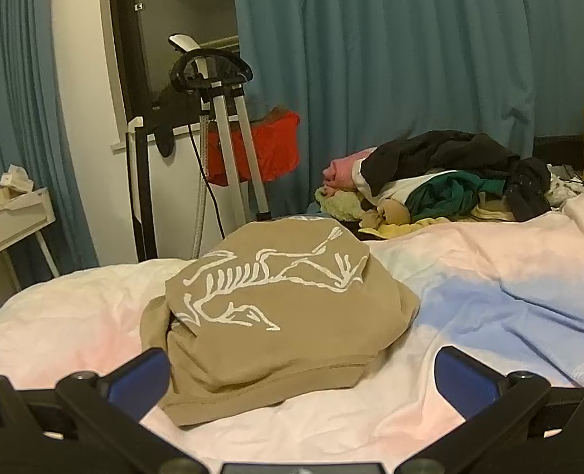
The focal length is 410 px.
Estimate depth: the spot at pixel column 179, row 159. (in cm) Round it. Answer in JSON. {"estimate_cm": 172}
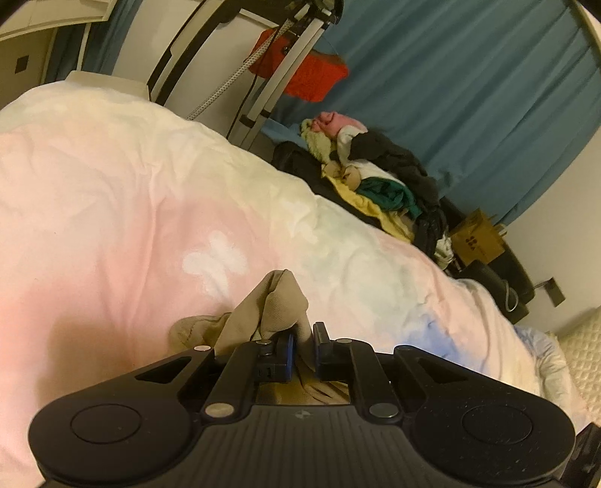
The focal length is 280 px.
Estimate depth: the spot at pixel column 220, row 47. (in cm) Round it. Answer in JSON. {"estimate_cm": 102}
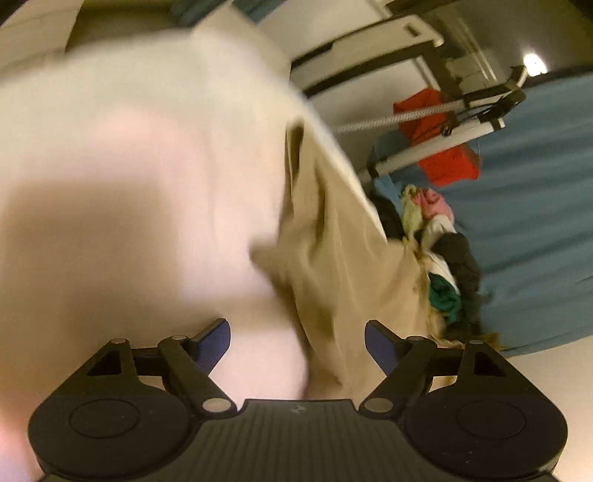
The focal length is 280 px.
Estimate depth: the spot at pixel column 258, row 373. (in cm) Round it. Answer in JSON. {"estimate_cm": 16}
